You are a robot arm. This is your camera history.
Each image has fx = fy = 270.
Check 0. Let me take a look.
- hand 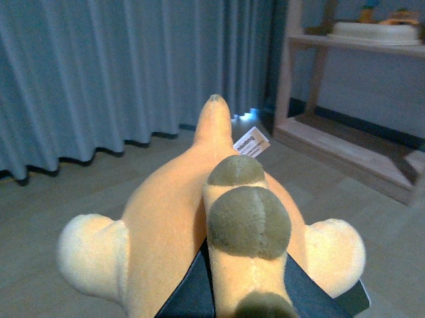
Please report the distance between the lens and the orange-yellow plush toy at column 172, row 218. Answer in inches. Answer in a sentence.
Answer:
It's roughly 4.9 inches from the lens.
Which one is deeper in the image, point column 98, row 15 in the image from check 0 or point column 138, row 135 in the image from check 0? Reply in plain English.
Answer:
Point column 138, row 135 in the image from check 0, by depth.
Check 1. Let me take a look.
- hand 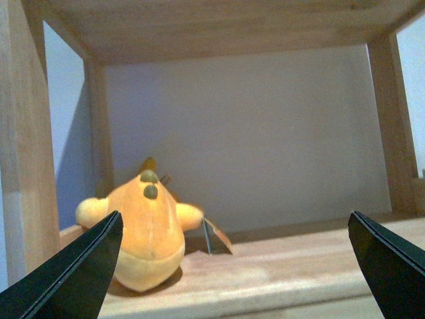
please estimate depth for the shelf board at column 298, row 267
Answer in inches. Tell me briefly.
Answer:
Estimated at 11.8 inches.
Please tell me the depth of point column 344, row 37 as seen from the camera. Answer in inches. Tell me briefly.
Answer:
Close to 20.8 inches.
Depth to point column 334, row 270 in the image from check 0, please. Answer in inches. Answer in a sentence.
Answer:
I'd say 5.7 inches.
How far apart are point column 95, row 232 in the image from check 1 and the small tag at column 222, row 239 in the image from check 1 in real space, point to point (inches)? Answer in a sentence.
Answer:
My estimate is 12.4 inches.
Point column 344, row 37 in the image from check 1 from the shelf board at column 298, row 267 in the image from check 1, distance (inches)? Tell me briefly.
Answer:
About 18.4 inches apart.
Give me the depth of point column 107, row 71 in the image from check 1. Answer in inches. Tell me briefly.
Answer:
Approximately 21.0 inches.
